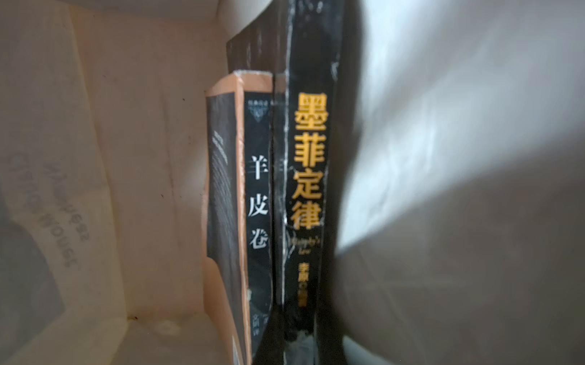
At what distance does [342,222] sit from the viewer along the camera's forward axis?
80 millimetres

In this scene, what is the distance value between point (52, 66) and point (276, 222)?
225 millimetres

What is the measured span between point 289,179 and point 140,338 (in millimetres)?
317

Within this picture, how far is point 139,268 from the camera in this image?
0.28 metres

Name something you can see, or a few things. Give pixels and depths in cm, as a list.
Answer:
- black book (307, 158): 7.1 cm
- brown-and-black book (250, 196): 8.6 cm
- canvas bag (64, 158): 20.4 cm

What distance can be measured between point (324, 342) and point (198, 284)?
279mm

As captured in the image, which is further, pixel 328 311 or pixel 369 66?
pixel 328 311

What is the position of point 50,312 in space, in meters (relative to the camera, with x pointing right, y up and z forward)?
(-0.198, -0.100, 0.198)

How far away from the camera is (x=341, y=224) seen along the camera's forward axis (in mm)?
80

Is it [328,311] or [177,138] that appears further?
[177,138]

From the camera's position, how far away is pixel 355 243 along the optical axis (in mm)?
76

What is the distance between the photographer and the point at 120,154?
0.776 feet

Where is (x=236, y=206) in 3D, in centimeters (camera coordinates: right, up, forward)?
(-2.1, -0.8, 9.3)

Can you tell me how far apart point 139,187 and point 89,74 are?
0.336ft

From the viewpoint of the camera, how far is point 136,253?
27.5cm

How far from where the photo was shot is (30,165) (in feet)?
0.60

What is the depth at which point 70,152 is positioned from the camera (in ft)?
0.68

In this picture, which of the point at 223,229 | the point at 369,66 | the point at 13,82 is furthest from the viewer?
the point at 13,82
